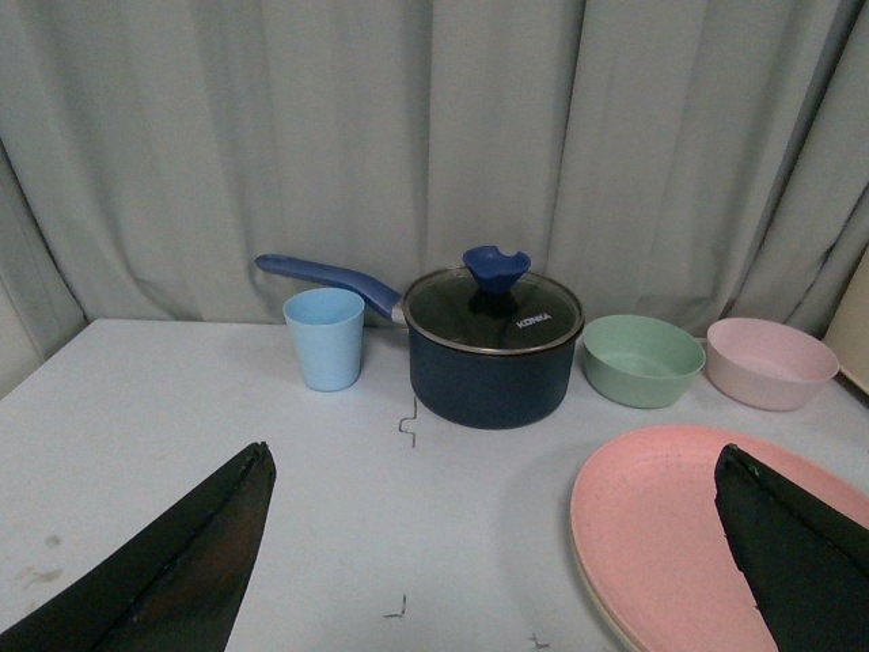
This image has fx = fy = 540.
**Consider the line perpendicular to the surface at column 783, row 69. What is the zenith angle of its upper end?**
88 deg

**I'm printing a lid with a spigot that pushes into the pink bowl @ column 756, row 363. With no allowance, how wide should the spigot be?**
12 cm

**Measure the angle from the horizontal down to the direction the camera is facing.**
29 deg

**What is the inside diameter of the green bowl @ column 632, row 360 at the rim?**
11 cm

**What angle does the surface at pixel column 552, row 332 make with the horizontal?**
15 deg

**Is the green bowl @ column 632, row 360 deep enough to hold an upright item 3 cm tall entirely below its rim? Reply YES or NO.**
YES

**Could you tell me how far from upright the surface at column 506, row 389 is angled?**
6 deg

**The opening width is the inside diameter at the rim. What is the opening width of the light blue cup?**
7 cm

